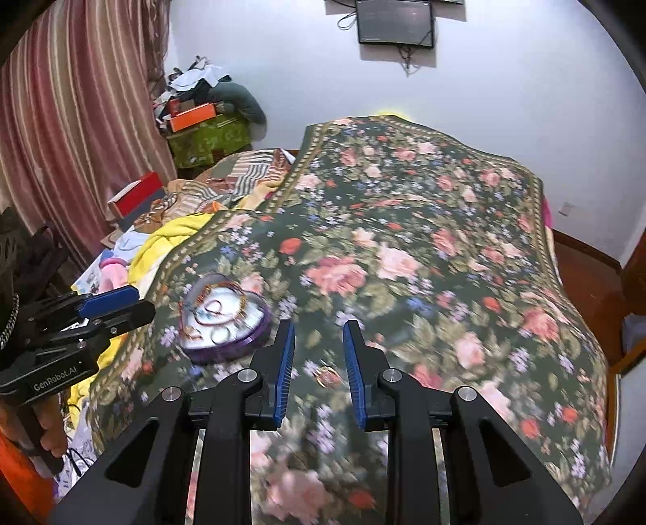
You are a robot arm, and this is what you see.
[request] Give the depth of point (244, 171) relative to the camera.
A. 1844 mm B. 1011 mm
[reply] B. 1011 mm
[request] how far is it point (374, 83) to point (307, 368)
A. 3015 mm B. 6252 mm C. 1454 mm
[reply] C. 1454 mm
[request] At what distance from the camera does point (217, 348) appear?
A. 216 mm B. 435 mm
[reply] A. 216 mm
[request] Compared with point (268, 458), is point (289, 78) farther from the camera?
A. Yes B. No
[reply] A. Yes
[request] how far away is point (343, 68) from the camera in this shot
A. 513 mm B. 743 mm C. 1078 mm
[reply] C. 1078 mm
[request] the depth at point (307, 368)?
A. 232 mm B. 348 mm
[reply] A. 232 mm
[request] Any idea how far point (289, 78) is from point (217, 348)?
A. 1613 mm B. 753 mm
[reply] A. 1613 mm
[request] Please tell me the depth of point (374, 83) as seen from the camera.
A. 1089 mm B. 2068 mm
[reply] A. 1089 mm
